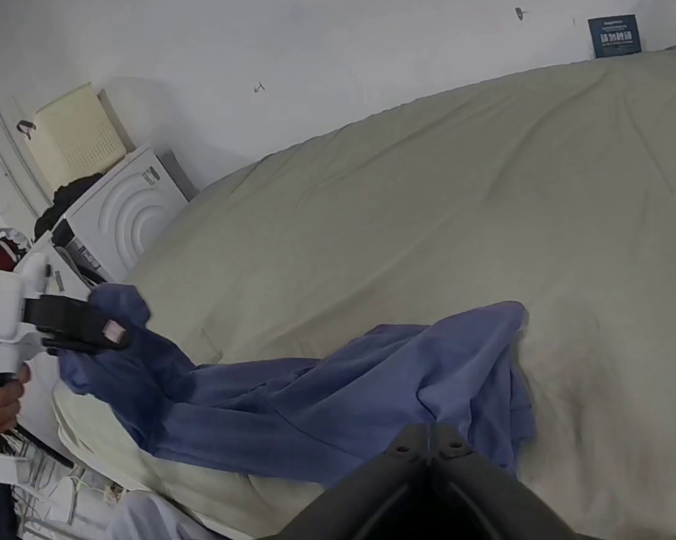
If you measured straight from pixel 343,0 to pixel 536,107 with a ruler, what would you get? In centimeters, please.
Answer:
80.6cm
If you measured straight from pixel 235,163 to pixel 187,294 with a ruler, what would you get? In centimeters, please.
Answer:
103.4cm
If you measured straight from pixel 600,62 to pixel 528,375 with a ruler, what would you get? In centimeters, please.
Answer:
94.3cm
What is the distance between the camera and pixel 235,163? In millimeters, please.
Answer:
1562mm
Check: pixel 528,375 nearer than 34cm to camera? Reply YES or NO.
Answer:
YES
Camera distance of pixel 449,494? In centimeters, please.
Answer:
7.0cm
